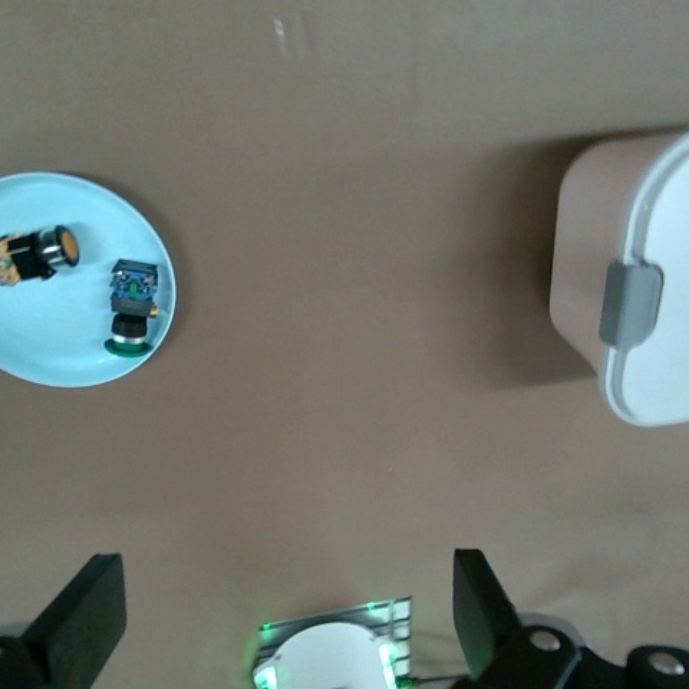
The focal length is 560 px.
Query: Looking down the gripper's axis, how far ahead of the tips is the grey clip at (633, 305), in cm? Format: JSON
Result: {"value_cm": 23.5}
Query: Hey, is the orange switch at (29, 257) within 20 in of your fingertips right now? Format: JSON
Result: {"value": true}
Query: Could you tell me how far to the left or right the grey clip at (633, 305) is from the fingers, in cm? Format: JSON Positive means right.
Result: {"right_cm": 22.7}
